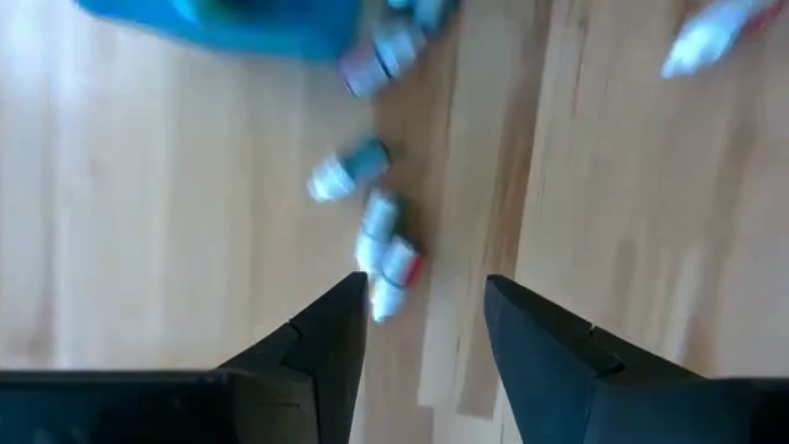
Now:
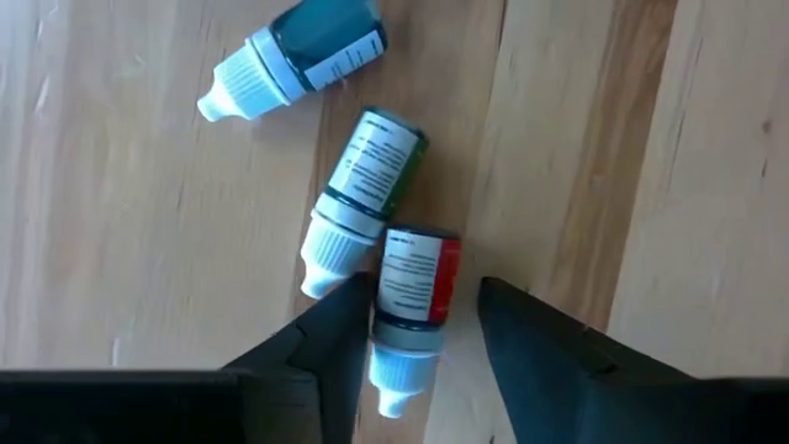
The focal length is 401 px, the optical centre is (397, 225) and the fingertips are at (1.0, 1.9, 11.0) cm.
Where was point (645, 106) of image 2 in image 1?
[523, 178]
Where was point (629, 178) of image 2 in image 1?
[518, 213]
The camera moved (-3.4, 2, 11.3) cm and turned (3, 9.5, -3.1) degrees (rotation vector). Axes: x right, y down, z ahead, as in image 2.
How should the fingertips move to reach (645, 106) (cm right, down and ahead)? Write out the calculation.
Same point in image 1: (523, 178)
Lens distortion: small
Without the rotation = (523, 178) rotated by (-3, -9.5, 3.1) degrees = (454, 205)
Disparity in x = 454 − 645 = -191 px
Pixels from centre = 454 − 397 = 57 px
Depth = (focal length × move right − pixels from centre × move ahead) ÷ disparity = (401 × (-3.4) − 57 × 11.3) ÷ (-191) = (-1363.4 − 644.1) ÷ (-191) = -2007.5 ÷ (-191) = 10.5 cm
Right of the camera = (x − centre x) × depth ÷ focal length = (645 − 397) × 10.5 ÷ 401 = 6.5 cm
Down from the camera = (y − centre y) × depth ÷ focal length = (106 − 225) × 10.5 ÷ 401 = -3.1 cm
From the fingertips = (right, down, depth) − fingertips = (6.5, -3.1, 10.5) − (1.0, 1.9, 11.0) = (5.5, -5.0, -0.5) cm
If I closed now, would that point be between the fingertips? no
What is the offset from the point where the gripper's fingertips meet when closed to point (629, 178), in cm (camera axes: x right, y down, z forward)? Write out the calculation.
Same point in image 1: (518, 213)
Lens distortion: small
Without the rotation = (518, 213) rotated by (-3, -9.5, 3.1) degrees = (448, 239)
Disparity in x = 448 − 629 = -181 px
Pixels from centre = 448 − 397 = 51 px
Depth = (focal length × move right − pixels from centre × move ahead) ÷ disparity = (401 × (-3.4) − 51 × 11.3) ÷ (-181) = (-1363.4 − 576.3) ÷ (-181) = -1939.7 ÷ (-181) = 10.7 cm
Right of the camera = (x − centre x) × depth ÷ focal length = (629 − 397) × 10.7 ÷ 401 = 6.2 cm
Down from the camera = (y − centre y) × depth ÷ focal length = (178 − 225) × 10.7 ÷ 401 = -1.3 cm
From the fingertips = (right, down, depth) − fingertips = (6.2, -1.3, 10.7) − (1.0, 1.9, 11.0) = (5.2, -3.2, -0.3) cm
If I closed now, would that point be between the fingertips? no
